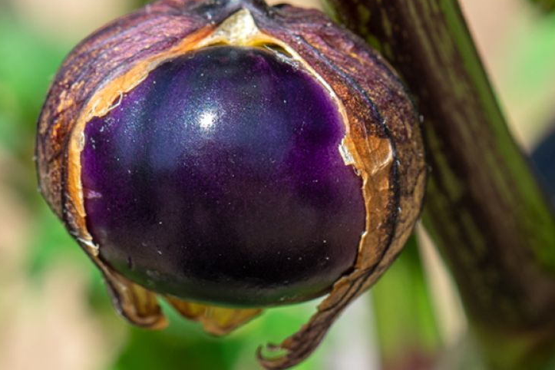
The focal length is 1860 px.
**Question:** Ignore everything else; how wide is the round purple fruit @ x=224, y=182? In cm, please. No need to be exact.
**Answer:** roughly 3 centimetres

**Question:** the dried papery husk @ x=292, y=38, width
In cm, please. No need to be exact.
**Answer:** roughly 5 centimetres

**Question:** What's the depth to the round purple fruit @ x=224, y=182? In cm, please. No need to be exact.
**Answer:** roughly 22 centimetres

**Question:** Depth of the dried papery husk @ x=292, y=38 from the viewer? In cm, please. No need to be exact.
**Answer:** roughly 23 centimetres

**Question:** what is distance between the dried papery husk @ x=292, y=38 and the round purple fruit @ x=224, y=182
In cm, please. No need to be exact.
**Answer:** roughly 2 centimetres

